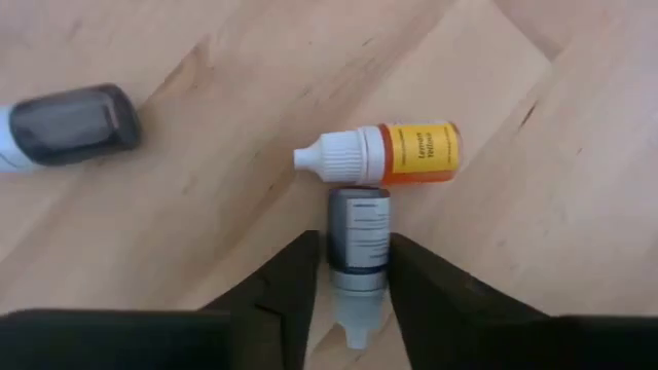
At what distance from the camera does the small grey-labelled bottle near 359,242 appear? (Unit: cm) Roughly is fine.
9
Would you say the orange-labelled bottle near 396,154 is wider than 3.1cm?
No
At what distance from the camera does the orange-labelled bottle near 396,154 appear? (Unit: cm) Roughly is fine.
9
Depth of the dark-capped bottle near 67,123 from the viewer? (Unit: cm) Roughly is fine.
8
